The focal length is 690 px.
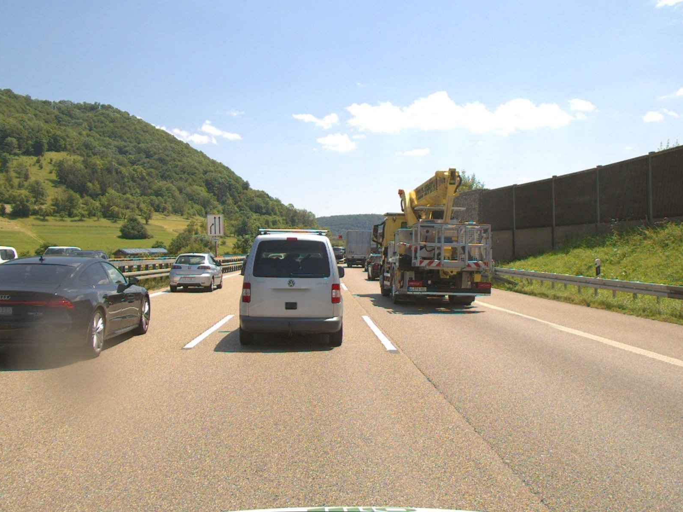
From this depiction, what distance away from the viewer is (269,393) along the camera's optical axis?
24.7 feet

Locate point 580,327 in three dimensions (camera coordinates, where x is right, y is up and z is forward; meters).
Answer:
(5.04, -1.45, 14.67)

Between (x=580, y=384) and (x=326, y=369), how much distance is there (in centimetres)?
316

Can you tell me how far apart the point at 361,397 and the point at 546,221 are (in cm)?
3704

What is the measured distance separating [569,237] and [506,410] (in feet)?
113

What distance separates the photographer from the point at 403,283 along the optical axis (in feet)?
67.2

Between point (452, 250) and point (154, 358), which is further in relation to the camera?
point (452, 250)

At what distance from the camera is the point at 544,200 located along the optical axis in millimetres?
42334

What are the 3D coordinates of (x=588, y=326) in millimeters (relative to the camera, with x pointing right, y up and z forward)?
(5389, -1454, 15155)

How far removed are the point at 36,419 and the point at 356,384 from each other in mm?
3510

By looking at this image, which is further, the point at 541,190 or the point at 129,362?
the point at 541,190

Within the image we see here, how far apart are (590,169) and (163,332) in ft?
96.9

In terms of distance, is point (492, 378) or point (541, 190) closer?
point (492, 378)

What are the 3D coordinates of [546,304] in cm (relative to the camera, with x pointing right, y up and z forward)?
(632, -142, 2146)

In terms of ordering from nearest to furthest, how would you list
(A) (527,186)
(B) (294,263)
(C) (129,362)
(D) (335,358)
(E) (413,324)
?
(C) (129,362) → (D) (335,358) → (B) (294,263) → (E) (413,324) → (A) (527,186)

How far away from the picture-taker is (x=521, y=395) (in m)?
7.60

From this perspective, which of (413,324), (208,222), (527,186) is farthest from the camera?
(208,222)

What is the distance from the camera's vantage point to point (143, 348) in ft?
35.7

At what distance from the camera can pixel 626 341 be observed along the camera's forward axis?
12.4 meters

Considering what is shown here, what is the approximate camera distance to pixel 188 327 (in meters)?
14.3

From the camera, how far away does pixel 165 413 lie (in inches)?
261

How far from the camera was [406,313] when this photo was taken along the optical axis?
1799 centimetres

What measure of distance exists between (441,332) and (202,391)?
23.7ft
